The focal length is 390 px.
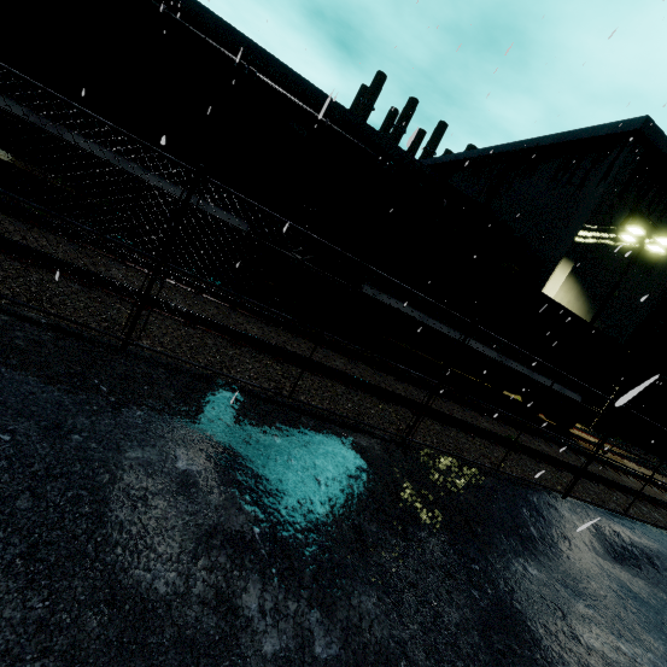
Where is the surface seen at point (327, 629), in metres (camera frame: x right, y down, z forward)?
(-0.04, 2.12, 2.74)

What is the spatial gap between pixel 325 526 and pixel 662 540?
915 cm

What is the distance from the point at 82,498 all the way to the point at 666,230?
31205 mm

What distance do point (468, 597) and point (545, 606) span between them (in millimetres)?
1295

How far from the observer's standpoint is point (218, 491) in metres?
3.14

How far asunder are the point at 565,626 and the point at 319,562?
325 centimetres

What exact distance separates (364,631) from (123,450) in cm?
230

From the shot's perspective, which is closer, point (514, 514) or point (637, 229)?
point (514, 514)

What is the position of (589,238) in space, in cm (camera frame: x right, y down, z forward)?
(1438, -529, 2134)

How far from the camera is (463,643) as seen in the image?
3.29 meters

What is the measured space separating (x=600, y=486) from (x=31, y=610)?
36.9ft

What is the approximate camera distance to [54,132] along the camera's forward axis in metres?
7.95

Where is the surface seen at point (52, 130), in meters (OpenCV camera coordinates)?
(-5.62, -4.04, 7.93)

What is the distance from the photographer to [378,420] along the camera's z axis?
20.6 ft

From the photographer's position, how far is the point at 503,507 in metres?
6.19

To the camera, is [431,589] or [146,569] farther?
[431,589]

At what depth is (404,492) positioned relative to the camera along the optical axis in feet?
15.5

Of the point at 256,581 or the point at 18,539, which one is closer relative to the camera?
the point at 18,539

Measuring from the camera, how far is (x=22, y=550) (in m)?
2.21

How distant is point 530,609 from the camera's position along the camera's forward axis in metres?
4.19

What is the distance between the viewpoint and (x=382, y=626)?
2.97 metres

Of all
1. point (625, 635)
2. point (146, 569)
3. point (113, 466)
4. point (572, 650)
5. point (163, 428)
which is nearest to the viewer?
point (146, 569)

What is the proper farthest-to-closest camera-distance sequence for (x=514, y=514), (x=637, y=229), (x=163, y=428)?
(x=637, y=229), (x=514, y=514), (x=163, y=428)
